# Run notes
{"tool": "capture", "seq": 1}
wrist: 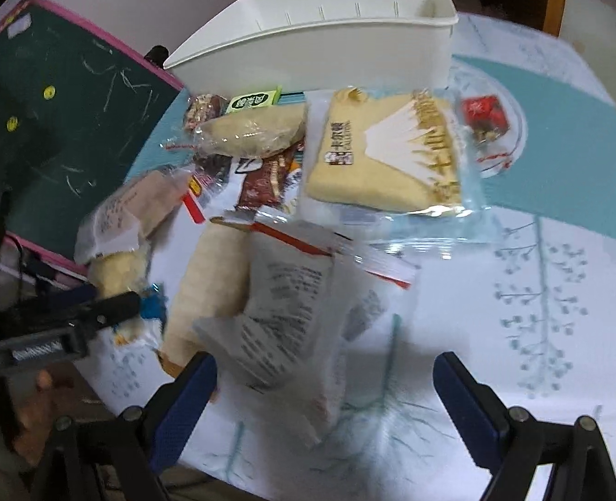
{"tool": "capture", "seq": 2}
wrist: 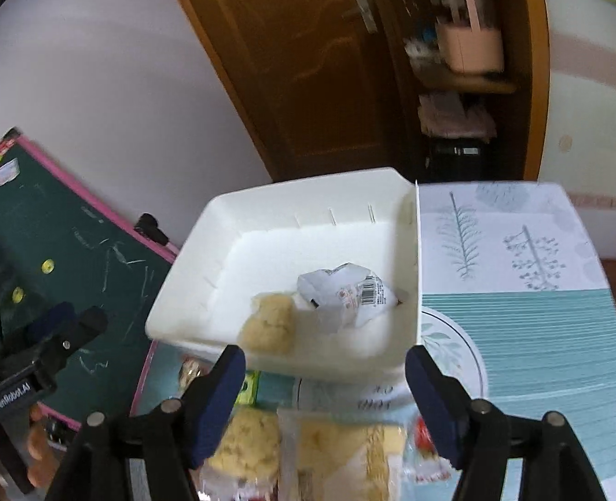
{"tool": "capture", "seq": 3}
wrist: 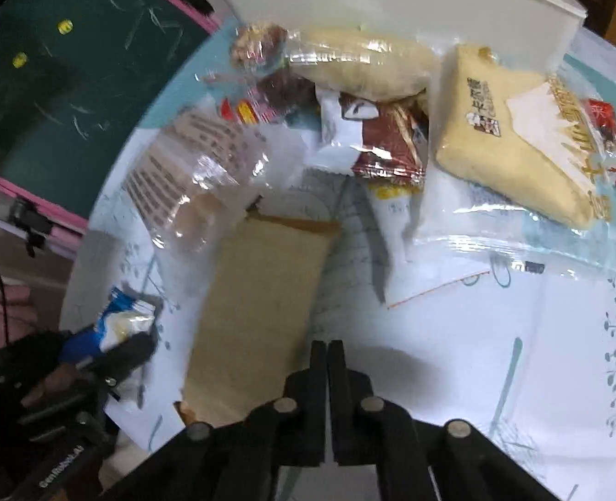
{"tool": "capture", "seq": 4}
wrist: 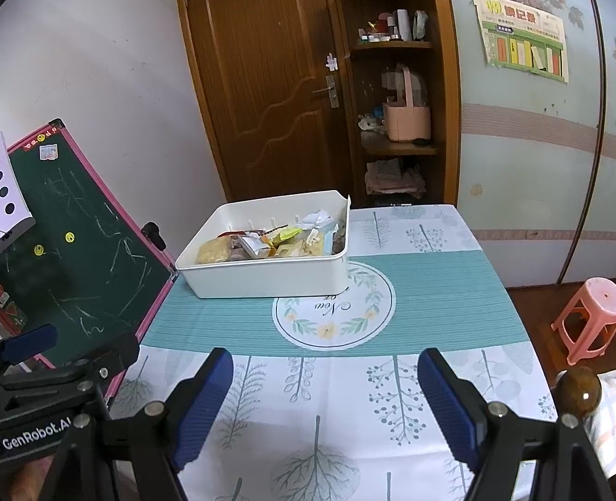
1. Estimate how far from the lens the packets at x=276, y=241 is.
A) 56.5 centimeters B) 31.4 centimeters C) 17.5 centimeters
A) 56.5 centimeters
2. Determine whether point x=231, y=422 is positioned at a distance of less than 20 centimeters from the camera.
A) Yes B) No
B) No
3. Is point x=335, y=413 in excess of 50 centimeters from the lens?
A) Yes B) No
B) No
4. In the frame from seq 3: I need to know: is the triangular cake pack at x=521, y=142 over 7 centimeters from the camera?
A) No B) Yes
B) Yes
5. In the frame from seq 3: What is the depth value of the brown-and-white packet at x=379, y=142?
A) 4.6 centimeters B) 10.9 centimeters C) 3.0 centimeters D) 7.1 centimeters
B) 10.9 centimeters
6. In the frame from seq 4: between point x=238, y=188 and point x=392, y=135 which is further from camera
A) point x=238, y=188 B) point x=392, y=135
A) point x=238, y=188
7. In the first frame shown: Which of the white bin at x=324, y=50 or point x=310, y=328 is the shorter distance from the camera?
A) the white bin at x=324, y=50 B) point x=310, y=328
B) point x=310, y=328
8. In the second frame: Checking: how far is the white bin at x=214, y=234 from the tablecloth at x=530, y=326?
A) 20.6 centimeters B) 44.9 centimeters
B) 44.9 centimeters
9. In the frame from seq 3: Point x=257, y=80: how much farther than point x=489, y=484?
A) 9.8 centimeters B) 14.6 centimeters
B) 14.6 centimeters
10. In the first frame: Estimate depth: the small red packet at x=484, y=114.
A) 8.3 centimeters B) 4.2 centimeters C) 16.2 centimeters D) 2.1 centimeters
C) 16.2 centimeters
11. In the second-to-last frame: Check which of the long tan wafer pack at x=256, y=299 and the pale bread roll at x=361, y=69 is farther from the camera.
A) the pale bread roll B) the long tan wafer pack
B) the long tan wafer pack
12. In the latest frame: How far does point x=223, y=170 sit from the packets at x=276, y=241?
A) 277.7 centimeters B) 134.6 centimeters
B) 134.6 centimeters
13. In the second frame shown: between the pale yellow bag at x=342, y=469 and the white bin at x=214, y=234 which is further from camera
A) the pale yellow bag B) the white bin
B) the white bin
